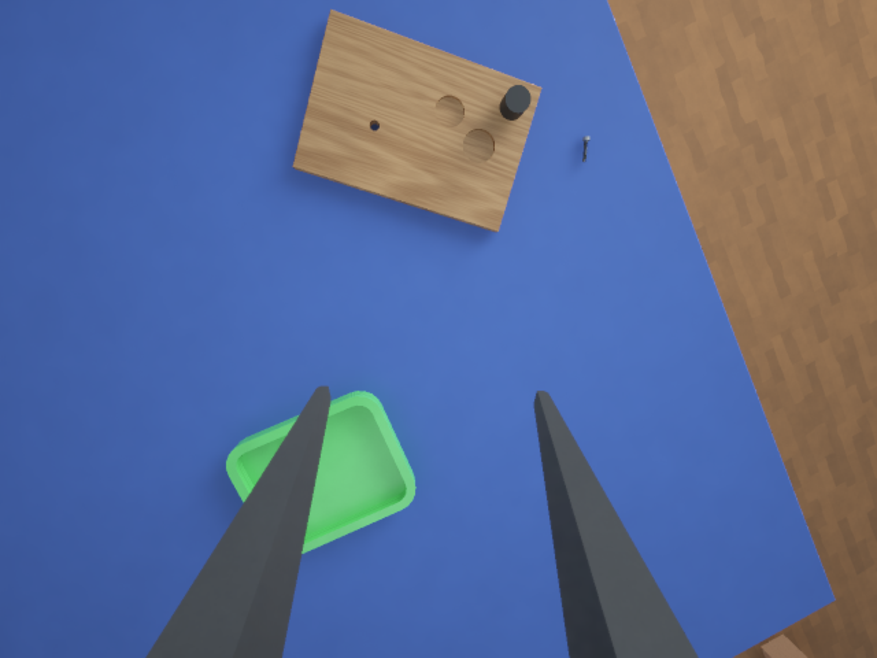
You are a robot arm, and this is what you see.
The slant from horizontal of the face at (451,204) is 0 deg.
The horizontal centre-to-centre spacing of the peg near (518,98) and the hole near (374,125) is 10.6 centimeters.
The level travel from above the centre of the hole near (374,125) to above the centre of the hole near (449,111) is 5.8 centimeters.
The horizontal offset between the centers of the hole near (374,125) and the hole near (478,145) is 8.0 centimeters.
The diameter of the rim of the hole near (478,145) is 2.5 centimeters.
